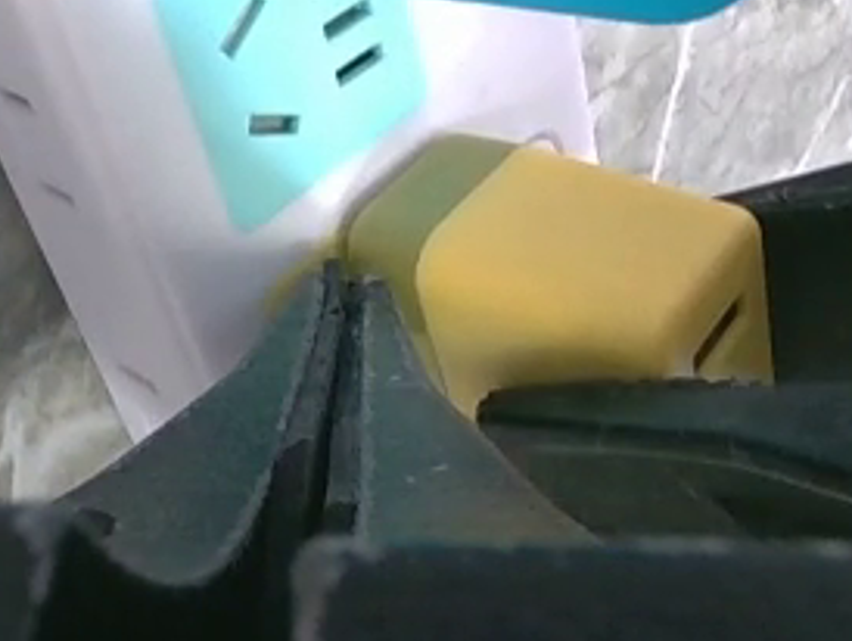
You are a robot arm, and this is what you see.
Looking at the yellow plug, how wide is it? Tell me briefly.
Just about 0.042 m.
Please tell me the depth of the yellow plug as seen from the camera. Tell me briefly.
0.133 m or so.
